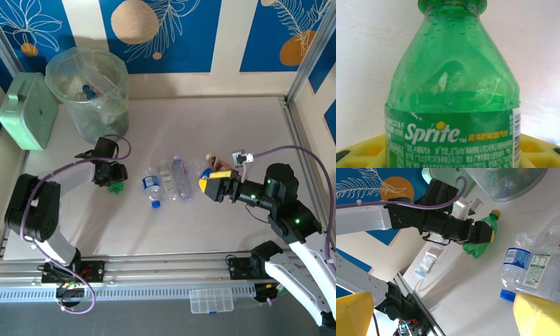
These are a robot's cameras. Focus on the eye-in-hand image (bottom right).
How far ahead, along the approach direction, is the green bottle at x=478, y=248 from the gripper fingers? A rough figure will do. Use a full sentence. The remaining forward travel before the fingers are even with the green bottle at x=478, y=248 is 35 centimeters.
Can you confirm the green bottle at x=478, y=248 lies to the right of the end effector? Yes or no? Yes.
